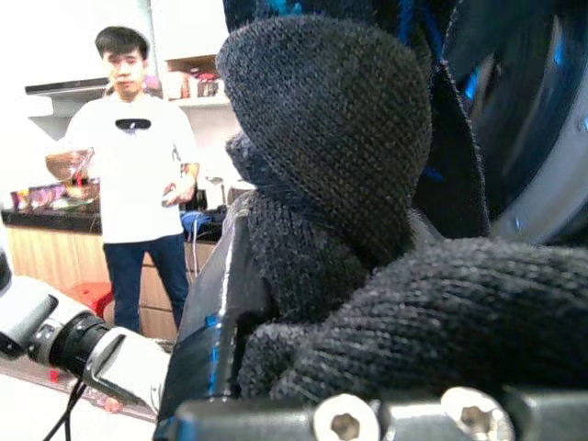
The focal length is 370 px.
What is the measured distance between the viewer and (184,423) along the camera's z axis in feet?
0.194

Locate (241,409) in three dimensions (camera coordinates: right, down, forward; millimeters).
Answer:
(-9, 31, 60)

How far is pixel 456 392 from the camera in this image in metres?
0.060

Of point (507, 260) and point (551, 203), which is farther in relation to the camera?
point (551, 203)

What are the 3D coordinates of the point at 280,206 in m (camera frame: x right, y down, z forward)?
(-0.002, -0.002, 0.060)

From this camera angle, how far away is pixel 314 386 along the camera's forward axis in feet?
0.220

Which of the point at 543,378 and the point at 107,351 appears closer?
the point at 543,378

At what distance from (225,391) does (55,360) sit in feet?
1.046

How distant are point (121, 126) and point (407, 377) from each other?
1.375 m

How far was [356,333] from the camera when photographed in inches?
2.63

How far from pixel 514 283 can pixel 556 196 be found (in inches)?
9.71

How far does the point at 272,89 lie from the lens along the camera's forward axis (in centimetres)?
5.9

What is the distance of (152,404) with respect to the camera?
0.299 m

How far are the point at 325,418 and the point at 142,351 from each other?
1.029 feet

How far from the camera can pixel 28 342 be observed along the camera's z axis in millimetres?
311

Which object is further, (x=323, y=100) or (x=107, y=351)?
(x=107, y=351)

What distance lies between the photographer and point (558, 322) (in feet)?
0.201

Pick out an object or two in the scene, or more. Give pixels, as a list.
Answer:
- person (139, 174)
